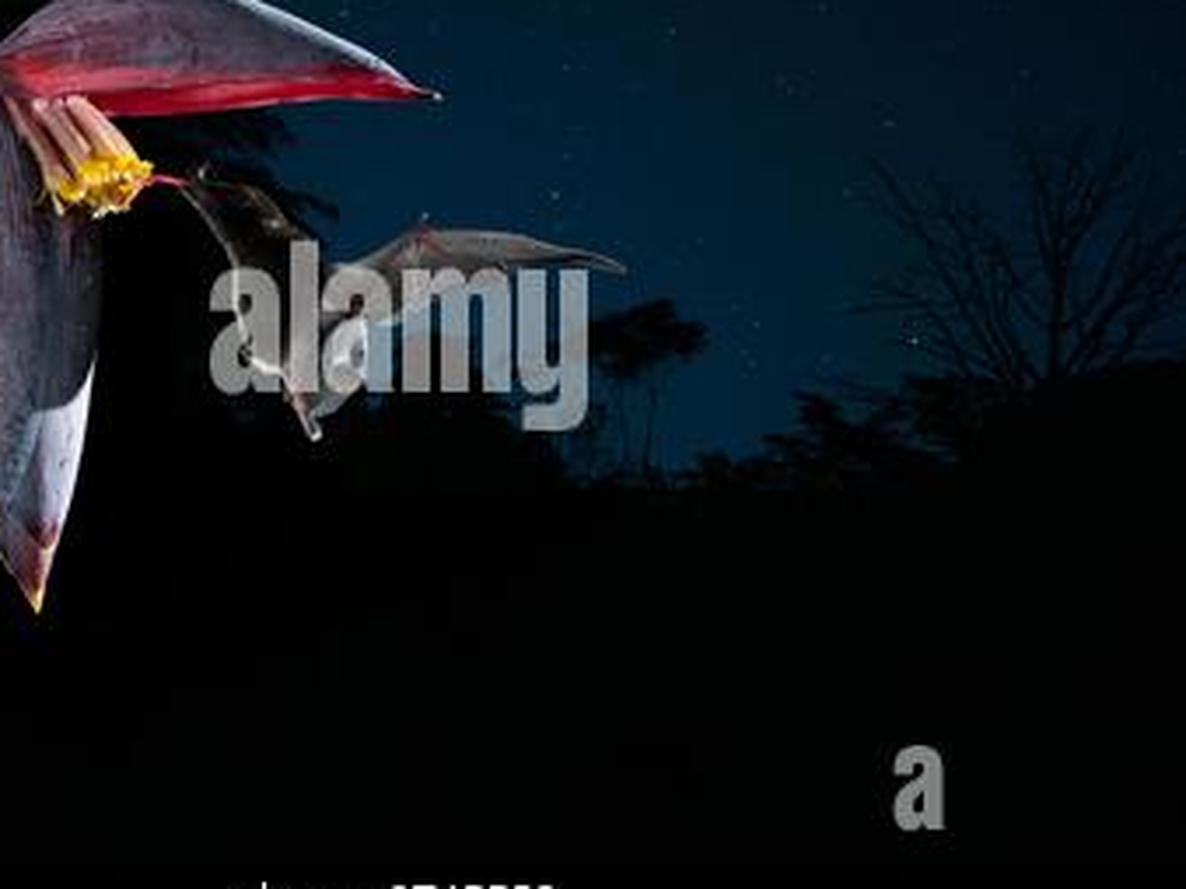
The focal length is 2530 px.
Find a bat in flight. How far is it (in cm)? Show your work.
Position in the image: (369, 302)
Edge pixels: (232, 292), (624, 271)
Span in the image = sqrt((624 - 232)^2 + (292 - 271)^2) = 393 px
True span ≈ 13.9 cm
Depth = focal length * true span / span in the image = 2530 * 13.9 / 393 = 89.5 cm
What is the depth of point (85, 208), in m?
0.929
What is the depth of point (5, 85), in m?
0.918
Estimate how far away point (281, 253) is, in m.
0.897
